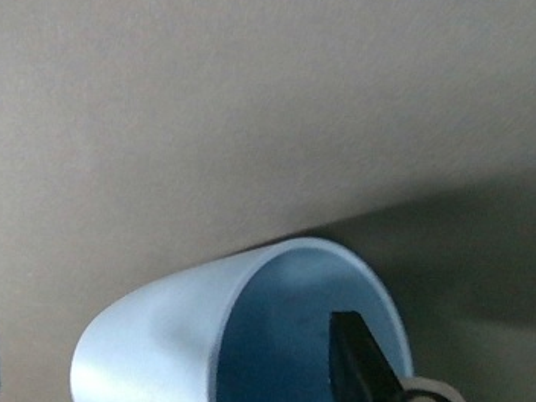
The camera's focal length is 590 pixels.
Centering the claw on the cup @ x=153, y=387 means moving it 3 millimeters to the left and 7 millimeters down.
